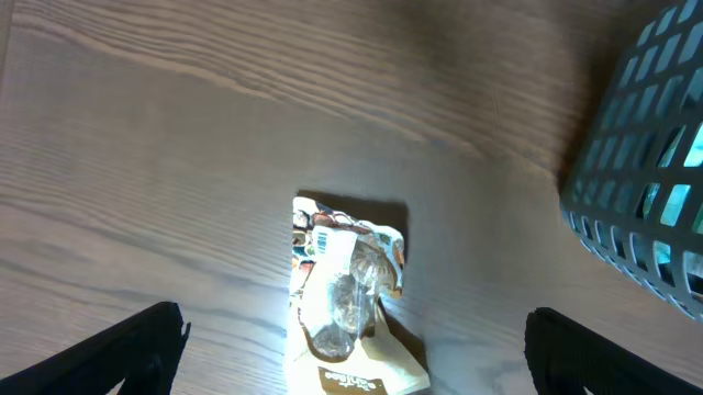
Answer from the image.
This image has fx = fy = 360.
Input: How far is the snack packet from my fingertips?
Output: 27.3 cm.
